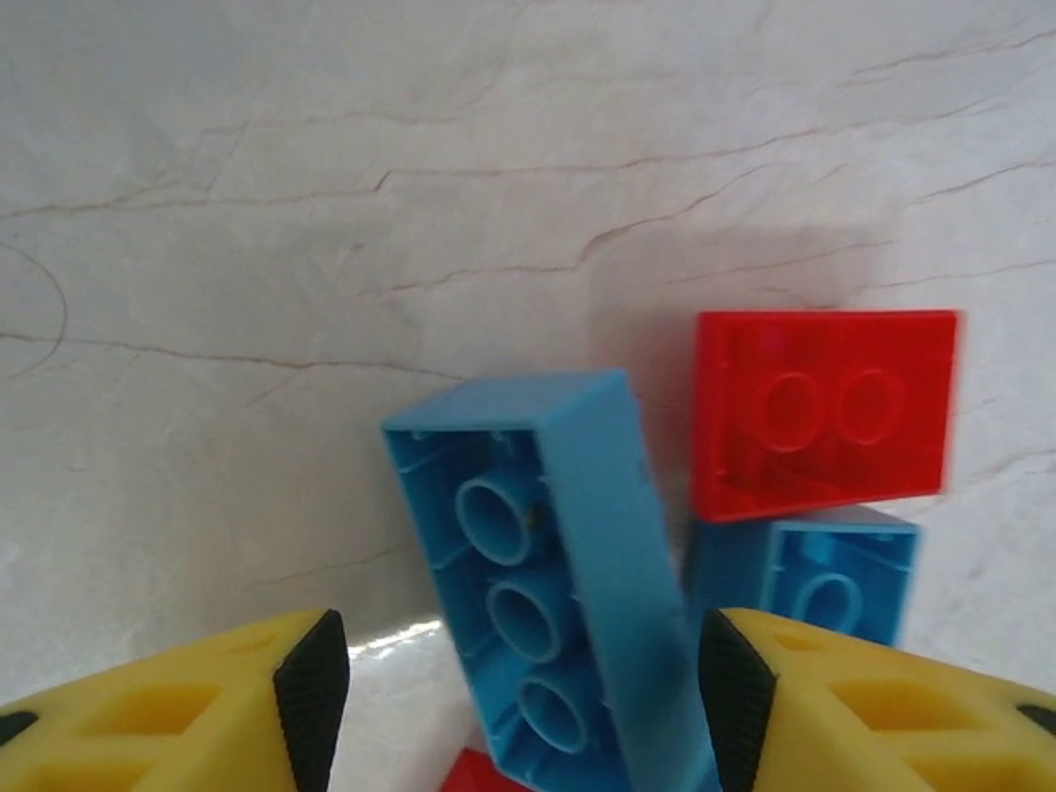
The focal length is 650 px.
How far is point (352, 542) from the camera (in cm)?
10.5
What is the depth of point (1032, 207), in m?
0.139
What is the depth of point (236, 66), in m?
0.090
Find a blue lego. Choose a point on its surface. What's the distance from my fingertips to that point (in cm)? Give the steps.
Where the fingertips would meet: at (523, 643), depth ≈ 9.3 cm
Blue lego: at (522, 471), depth ≈ 8.5 cm
Forward = object depth − fingertip depth = 8.5 − 9.3 = -0.8 cm
Right of the fingertips ≈ 0.0 cm
Down from the fingertips ≈ -2.6 cm
Total distance = √(forward² + right² + down²) = √((-0.8)² + 0.0² + (-2.6)²) = 2.7 cm
